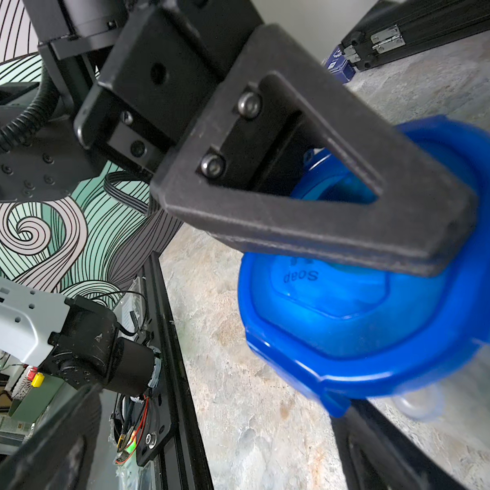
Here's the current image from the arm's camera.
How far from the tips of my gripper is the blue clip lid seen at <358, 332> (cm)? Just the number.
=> 5.3
